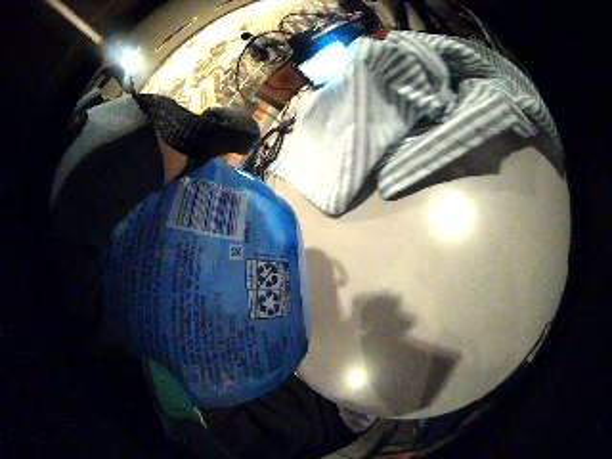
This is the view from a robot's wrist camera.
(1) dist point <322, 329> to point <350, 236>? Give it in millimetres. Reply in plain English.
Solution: Estimated: 121 mm.
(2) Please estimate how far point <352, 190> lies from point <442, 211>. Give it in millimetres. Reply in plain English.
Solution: roughly 93 mm
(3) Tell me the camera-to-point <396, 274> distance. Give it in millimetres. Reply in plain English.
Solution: Approximately 120 mm.
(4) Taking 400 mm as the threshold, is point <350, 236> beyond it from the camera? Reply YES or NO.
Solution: NO
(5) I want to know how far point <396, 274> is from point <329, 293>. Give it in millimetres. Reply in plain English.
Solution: ~79 mm
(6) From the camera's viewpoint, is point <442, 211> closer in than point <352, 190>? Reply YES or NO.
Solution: YES
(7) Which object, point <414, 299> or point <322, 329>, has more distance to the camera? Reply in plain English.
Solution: That's point <322, 329>.
